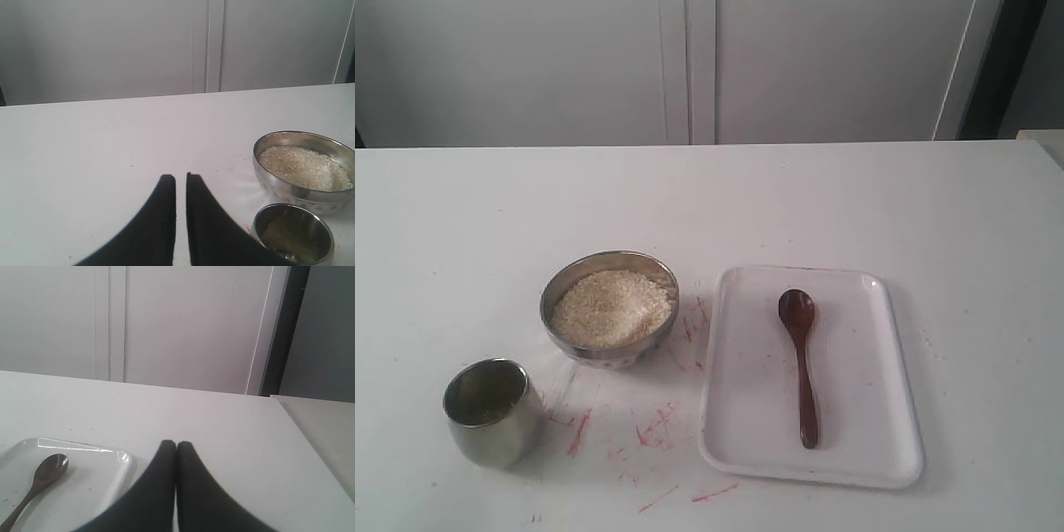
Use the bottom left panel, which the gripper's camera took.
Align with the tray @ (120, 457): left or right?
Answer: Easy: left.
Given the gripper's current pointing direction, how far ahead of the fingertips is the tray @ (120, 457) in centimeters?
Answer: Close to 28.5 centimetres.
